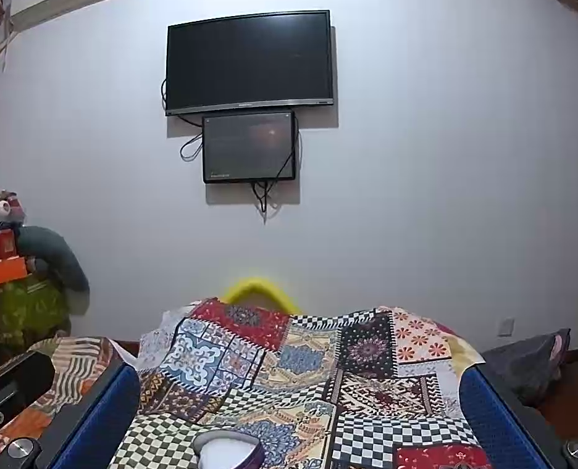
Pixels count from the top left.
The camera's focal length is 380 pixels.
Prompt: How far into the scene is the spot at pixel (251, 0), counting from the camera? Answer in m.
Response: Approx. 1.51 meters.

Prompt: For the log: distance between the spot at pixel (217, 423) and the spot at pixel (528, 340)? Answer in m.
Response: Approx. 1.54 meters.

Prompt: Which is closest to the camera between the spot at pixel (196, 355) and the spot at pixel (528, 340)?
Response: The spot at pixel (196, 355).

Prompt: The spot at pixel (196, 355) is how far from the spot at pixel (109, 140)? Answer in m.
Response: Approx. 1.31 meters.

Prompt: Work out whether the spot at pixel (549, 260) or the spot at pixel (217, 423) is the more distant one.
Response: The spot at pixel (549, 260).

